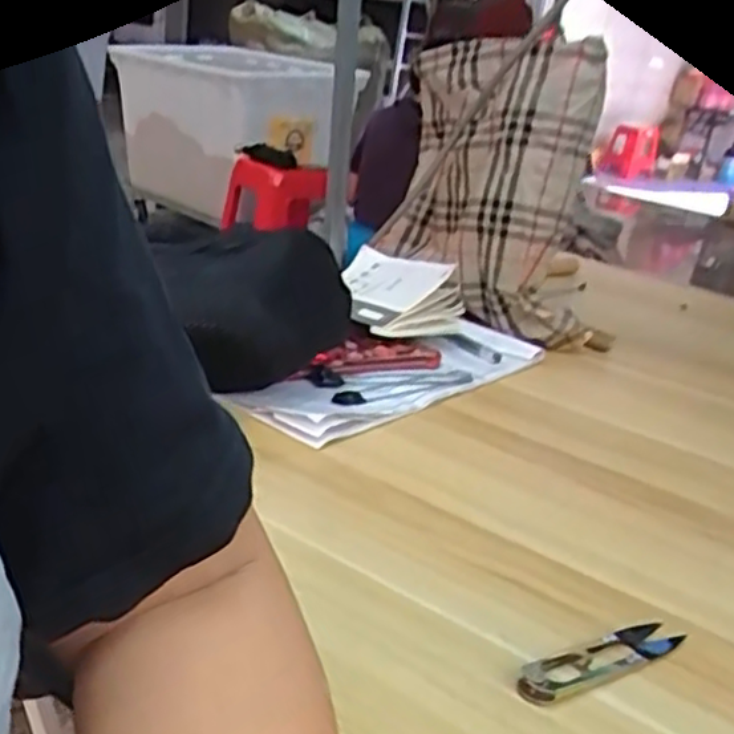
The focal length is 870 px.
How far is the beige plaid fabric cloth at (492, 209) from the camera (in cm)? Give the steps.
Edges: (541, 38), (541, 346)
True span ~ 27.7 cm
Apparent span = 346 - 38 = 308 px
Depth = focal length * true span / apparent span = 870 * 27.7 / 308 = 78.2 cm
